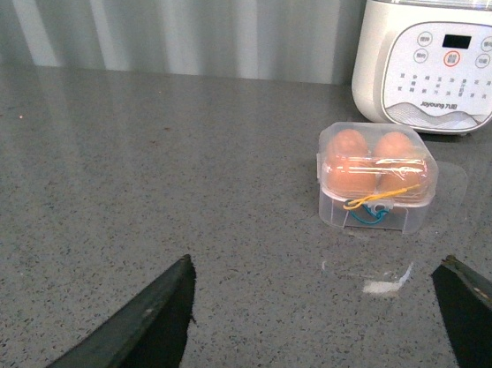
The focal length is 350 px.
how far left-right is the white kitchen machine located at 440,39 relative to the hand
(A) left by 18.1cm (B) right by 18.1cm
(B) right by 18.1cm
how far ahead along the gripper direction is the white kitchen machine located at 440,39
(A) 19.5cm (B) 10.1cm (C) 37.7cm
(C) 37.7cm
